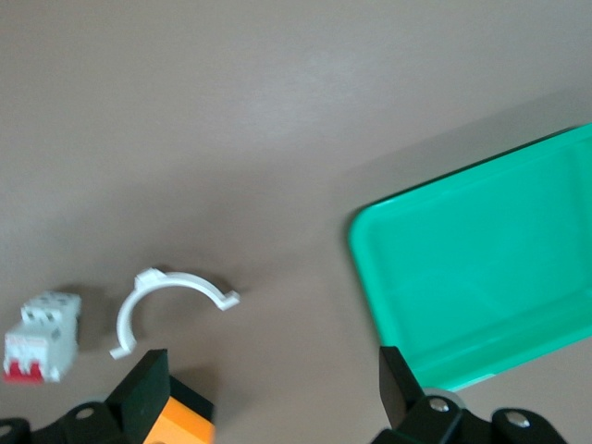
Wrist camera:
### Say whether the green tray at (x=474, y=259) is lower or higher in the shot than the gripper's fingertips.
higher

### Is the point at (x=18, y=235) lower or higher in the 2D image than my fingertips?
higher

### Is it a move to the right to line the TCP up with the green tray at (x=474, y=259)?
yes

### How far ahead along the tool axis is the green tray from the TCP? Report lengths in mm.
274 mm

